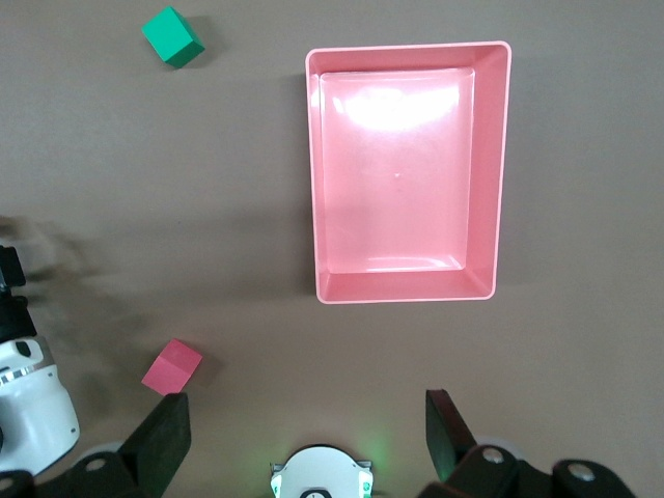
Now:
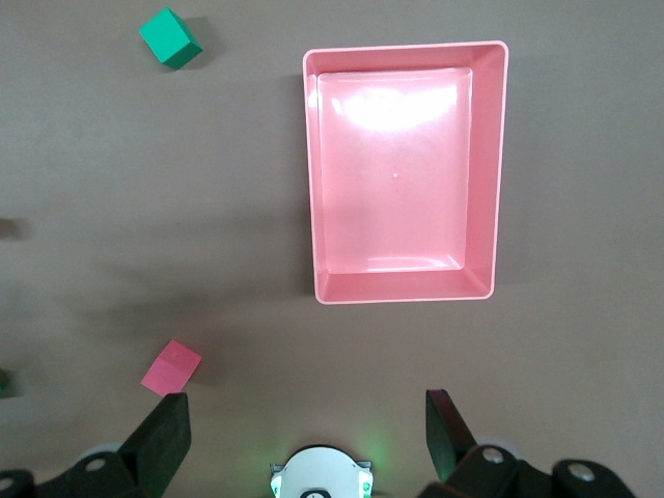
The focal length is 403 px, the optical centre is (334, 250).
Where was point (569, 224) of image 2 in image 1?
[570, 225]
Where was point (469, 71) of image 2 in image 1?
[472, 71]
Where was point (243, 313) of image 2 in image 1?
[244, 313]
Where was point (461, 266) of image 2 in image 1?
[462, 266]
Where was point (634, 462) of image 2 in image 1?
[634, 463]
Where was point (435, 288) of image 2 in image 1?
[436, 289]
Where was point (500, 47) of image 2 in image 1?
[503, 47]
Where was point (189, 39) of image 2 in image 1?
[191, 38]
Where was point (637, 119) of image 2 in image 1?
[639, 120]
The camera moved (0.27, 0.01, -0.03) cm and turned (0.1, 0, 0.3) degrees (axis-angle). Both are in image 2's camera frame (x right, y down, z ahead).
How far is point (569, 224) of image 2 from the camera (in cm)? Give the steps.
Same point in image 1: (570, 225)
Lens distortion: small
Corrected for the turn = (570, 225) rotated by (-0.1, 0, -0.3) degrees = (570, 224)
Shift in x = 570 - 569 = 1 px, too small to triangulate
Depth by eye: about 61.6 cm
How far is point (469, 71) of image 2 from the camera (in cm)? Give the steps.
Same point in image 1: (472, 71)
Lens distortion: small
Corrected for the turn = (472, 71) rotated by (-0.1, 0, -0.3) degrees = (471, 71)
Shift in x = 471 - 469 = 2 px, too small to triangulate
Depth by eye: about 55.7 cm
